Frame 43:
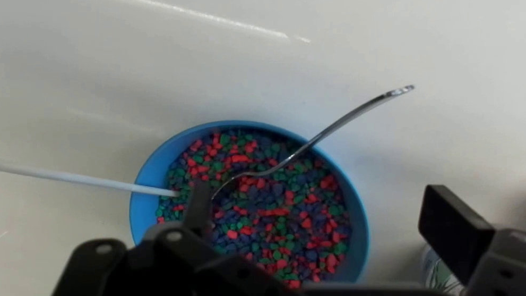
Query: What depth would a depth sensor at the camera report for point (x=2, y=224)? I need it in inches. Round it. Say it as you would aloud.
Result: Sixteen inches.
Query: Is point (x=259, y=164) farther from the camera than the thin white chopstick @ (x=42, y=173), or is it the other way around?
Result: The thin white chopstick @ (x=42, y=173).
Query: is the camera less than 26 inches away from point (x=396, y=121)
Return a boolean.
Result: True
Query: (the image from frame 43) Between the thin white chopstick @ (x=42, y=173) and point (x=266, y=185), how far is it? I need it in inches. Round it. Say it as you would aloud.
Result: Nine inches.
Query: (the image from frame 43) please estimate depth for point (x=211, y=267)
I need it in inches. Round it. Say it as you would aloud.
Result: Four inches.
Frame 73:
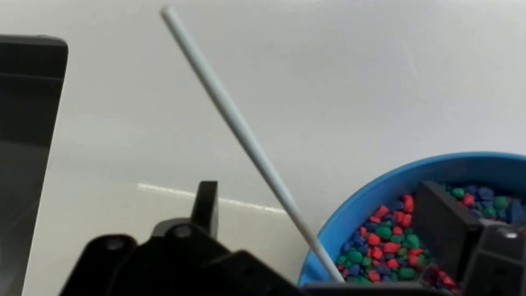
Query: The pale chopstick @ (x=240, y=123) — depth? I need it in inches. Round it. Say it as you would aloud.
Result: Eleven inches.
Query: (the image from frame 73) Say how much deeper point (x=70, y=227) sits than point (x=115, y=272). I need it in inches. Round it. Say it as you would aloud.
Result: Nine inches.
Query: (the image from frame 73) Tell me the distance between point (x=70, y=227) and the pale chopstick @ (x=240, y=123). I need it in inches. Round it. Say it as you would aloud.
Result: Seven inches.
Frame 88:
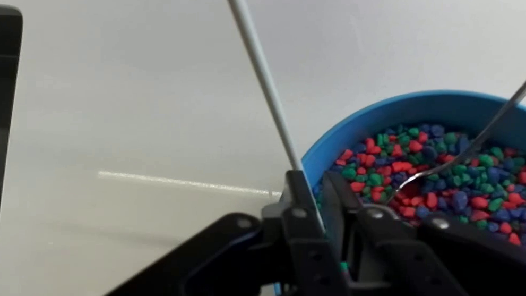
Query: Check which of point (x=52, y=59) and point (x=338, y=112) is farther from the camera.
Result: Point (x=52, y=59).
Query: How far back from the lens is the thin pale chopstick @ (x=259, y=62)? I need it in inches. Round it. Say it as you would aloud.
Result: Eleven inches.
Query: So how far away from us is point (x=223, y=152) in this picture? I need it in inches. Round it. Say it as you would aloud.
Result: Eleven inches.
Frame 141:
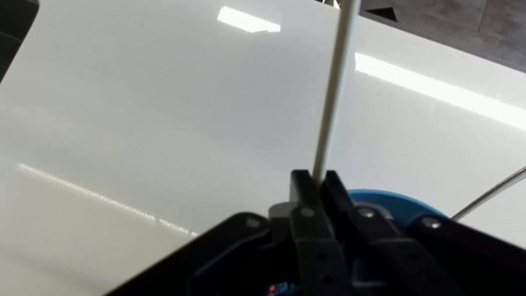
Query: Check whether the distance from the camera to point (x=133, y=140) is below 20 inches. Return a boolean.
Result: True
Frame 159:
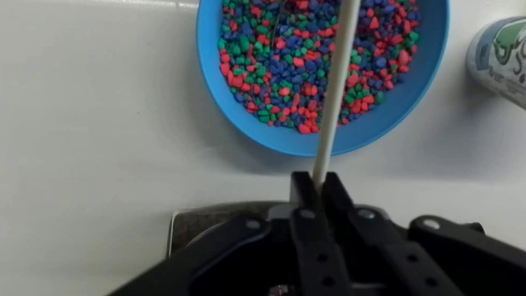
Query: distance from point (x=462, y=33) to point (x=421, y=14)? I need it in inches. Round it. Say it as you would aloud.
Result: Three inches.
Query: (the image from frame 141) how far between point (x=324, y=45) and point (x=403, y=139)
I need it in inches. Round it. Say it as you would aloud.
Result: Four inches.
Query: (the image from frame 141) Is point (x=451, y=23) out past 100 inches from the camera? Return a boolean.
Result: False
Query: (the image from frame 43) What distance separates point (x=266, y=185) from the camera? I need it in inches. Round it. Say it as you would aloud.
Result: Twelve inches.
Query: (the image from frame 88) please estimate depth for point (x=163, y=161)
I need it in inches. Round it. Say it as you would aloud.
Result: Twelve inches.
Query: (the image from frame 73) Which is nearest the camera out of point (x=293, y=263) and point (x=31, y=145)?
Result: Point (x=293, y=263).
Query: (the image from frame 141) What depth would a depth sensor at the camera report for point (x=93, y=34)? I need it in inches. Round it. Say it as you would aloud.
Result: Thirteen inches.
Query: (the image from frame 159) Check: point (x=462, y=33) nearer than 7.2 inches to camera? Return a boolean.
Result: False
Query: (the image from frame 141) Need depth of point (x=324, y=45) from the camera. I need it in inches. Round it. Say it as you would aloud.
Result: Fourteen inches.
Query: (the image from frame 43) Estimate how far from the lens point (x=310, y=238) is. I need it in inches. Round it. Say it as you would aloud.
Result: Twelve inches.
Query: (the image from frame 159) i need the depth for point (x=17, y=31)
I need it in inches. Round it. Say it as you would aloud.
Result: Twelve inches.
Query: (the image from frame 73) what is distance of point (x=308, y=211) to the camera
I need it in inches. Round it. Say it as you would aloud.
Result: Eleven inches.
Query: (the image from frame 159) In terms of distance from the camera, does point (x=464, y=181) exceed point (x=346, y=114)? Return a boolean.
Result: True
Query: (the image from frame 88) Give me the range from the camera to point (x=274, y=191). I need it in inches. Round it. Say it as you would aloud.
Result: Eleven inches.
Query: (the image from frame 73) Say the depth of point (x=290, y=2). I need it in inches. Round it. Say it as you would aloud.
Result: Twelve inches.
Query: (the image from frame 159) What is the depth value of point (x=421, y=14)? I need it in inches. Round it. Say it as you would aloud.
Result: Twelve inches.
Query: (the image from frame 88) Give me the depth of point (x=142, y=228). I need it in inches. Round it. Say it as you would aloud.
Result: Twelve inches.
